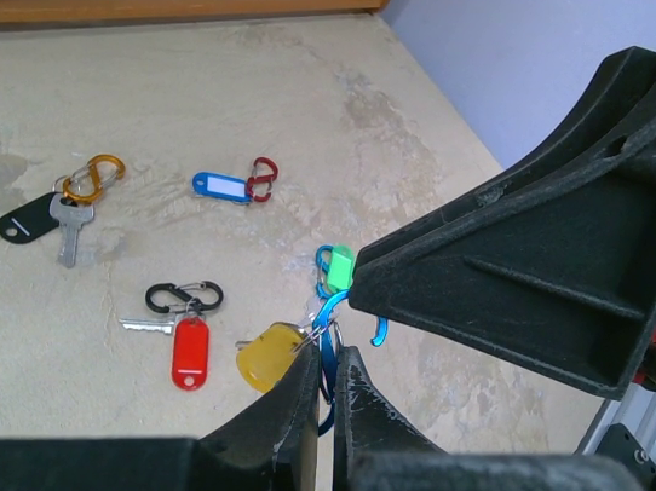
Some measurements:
[request] Someone wants to drag the orange carabiner located at (82, 198) to the red-tagged key. Do they drag it right or left in the picture?
[reply] right
[request] In relation to the orange carabiner located at (82, 198), is the red carabiner located at (255, 178) right or left in the image?
[reply] right
[request] Does the red-tagged key measure over 0.048 meters across?
[reply] no
[request] With respect to the image's vertical axis, is the red-tagged key displaced down or up from the orange carabiner located at (82, 198)?
[reply] down
